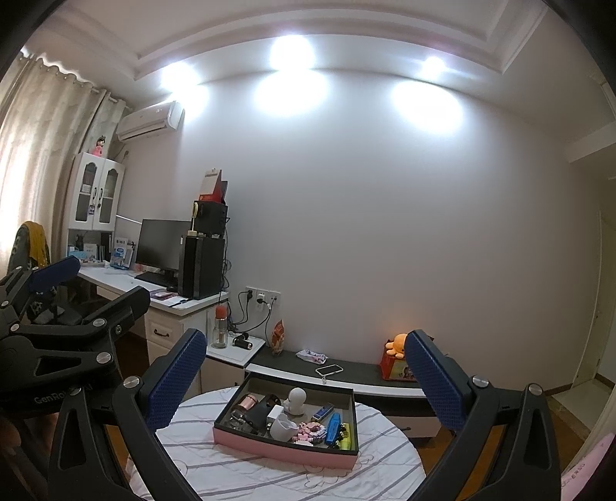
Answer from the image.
Of the white pitcher at (283, 426) and the copper-coloured cylinder at (248, 403), which sits deeper in the scene?

the copper-coloured cylinder

From the camera, how far is the pink-sided tray at (285, 449)?

about 0.34 m

I need to know which is nearer the camera, the yellow-green bar at (345, 432) or point (377, 130).

the yellow-green bar at (345, 432)

The yellow-green bar at (345, 432) to the copper-coloured cylinder at (248, 403), how far?

about 0.23 m

